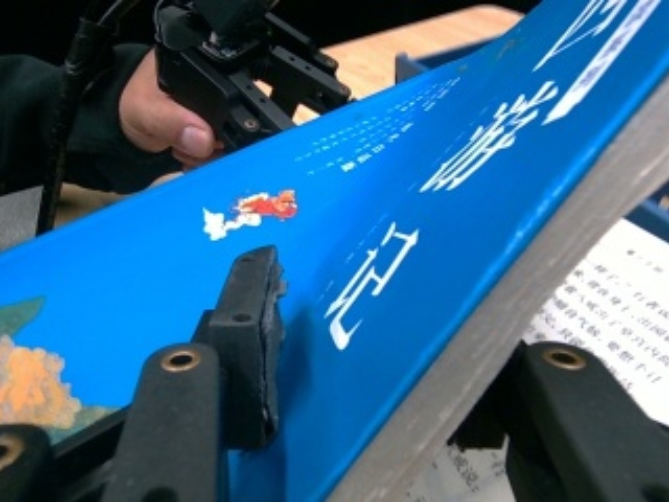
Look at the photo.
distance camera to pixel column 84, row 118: 10.2 in
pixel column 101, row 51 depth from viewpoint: 9.5 in
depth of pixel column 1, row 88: 11.0 in
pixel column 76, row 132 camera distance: 10.4 in
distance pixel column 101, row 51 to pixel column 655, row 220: 10.9 in
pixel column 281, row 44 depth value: 10.1 in
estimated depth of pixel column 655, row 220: 7.2 in
